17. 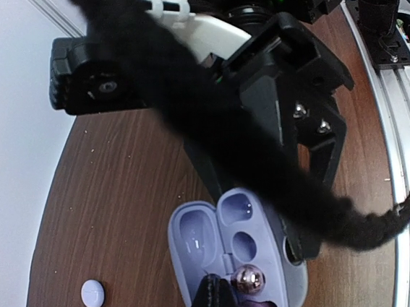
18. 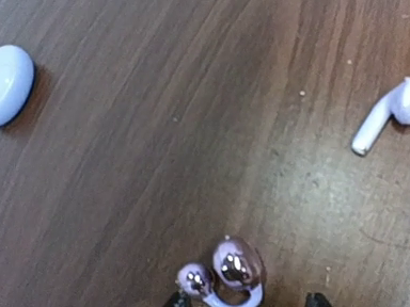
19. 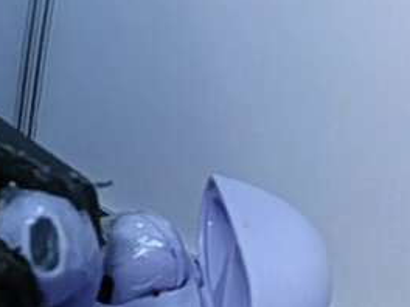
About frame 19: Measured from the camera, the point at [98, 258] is 7.1 cm away.
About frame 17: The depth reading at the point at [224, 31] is 10.7 cm.
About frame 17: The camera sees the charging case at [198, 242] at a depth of 10.3 cm.
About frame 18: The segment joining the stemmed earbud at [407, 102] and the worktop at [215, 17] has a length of 9.5 cm.
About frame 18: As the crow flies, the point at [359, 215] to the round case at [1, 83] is 18.5 cm.
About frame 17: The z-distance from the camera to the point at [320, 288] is 20.6 cm.
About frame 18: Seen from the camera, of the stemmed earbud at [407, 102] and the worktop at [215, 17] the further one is the worktop.
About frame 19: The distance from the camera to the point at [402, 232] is 60.9 cm.
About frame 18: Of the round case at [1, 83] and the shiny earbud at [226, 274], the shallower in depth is the shiny earbud.
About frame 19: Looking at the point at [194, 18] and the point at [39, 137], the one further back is the point at [39, 137].
